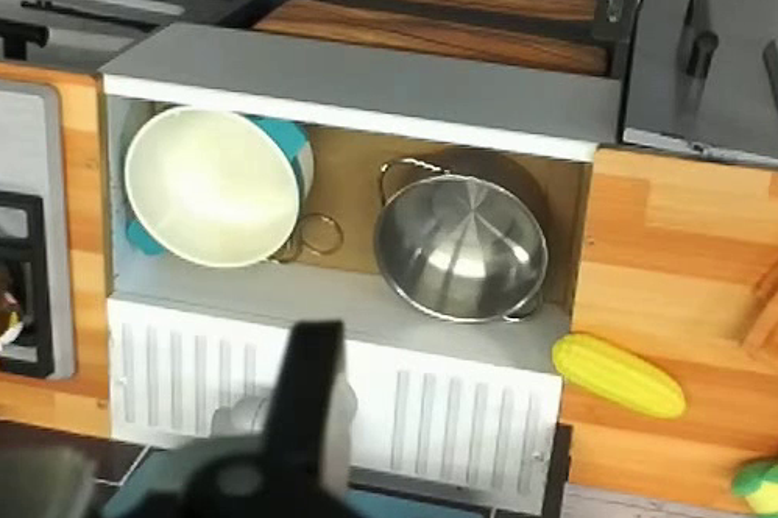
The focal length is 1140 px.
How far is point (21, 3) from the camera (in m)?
0.912
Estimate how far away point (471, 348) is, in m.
0.794
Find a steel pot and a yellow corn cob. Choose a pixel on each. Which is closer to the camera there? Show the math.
Steel pot: at (459, 237), depth: about 81.7 cm
Yellow corn cob: at (597, 365), depth: about 73.7 cm
Depths: 73.7 < 81.7
Answer: yellow corn cob
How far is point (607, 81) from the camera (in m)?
0.811
